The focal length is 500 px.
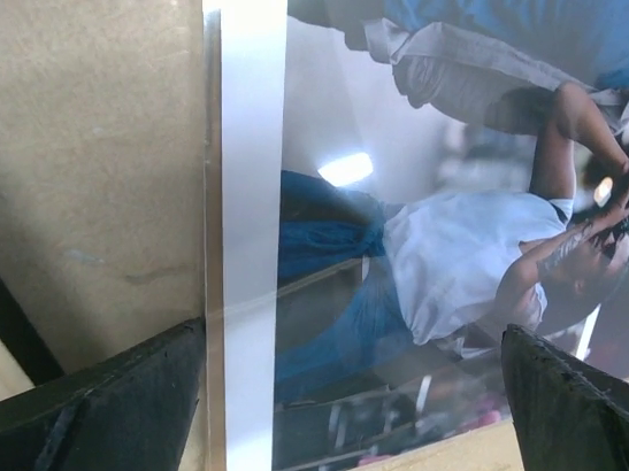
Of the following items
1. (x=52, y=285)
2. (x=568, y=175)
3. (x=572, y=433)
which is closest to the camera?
(x=572, y=433)

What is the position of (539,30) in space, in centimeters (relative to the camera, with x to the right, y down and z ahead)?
(7.2, -6.6, 15.1)

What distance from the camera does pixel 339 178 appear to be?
148 millimetres

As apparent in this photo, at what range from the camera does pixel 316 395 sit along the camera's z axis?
0.569 ft

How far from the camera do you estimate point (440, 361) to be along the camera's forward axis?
19.4 centimetres

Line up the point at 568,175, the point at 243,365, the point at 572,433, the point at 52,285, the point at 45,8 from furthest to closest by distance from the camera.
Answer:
the point at 568,175 > the point at 243,365 > the point at 52,285 > the point at 45,8 > the point at 572,433

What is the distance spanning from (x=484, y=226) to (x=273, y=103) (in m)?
0.089

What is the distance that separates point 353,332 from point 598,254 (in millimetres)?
120

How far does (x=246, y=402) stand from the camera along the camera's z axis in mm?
164

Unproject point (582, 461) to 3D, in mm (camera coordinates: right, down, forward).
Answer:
(49, 41, 83)

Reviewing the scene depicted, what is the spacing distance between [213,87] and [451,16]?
7.1 cm

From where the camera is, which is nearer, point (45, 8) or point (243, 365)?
point (45, 8)

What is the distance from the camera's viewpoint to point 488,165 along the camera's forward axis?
0.165 m

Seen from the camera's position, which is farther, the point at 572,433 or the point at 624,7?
the point at 624,7

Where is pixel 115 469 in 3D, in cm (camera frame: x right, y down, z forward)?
(-3.8, 4.5, 10.0)

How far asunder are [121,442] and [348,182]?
89 millimetres

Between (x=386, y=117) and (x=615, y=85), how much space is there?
95 millimetres

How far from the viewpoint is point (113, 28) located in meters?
0.117

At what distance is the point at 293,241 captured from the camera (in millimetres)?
151

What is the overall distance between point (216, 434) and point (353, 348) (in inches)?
2.09

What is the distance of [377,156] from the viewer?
0.150 m

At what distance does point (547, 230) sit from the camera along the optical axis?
187 millimetres
